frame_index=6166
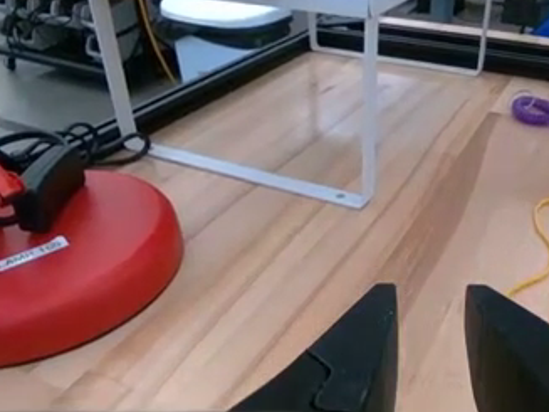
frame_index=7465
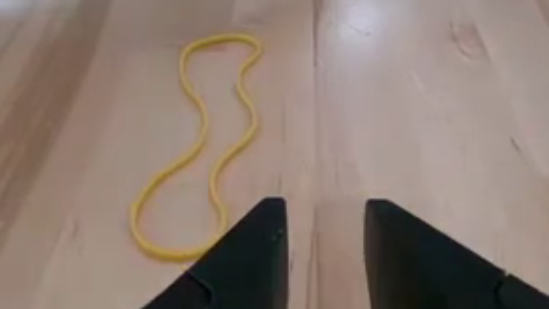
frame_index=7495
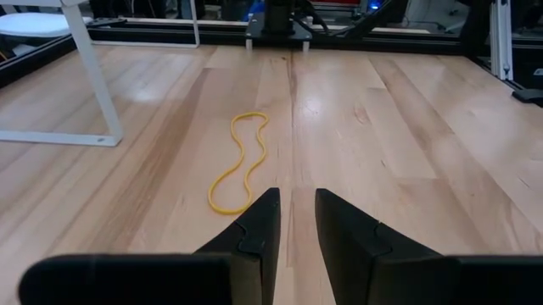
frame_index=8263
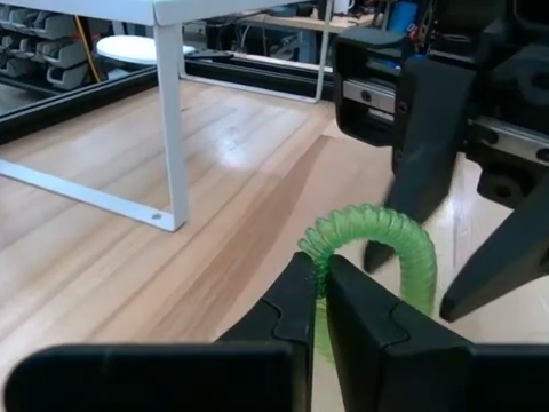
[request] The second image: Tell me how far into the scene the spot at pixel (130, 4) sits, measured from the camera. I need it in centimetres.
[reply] 35.4 centimetres
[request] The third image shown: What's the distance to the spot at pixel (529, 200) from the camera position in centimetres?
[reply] 23.0 centimetres
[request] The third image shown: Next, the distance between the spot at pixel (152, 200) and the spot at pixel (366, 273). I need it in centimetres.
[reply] 19.8 centimetres
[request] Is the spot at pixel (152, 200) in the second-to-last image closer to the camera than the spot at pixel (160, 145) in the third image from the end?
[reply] yes
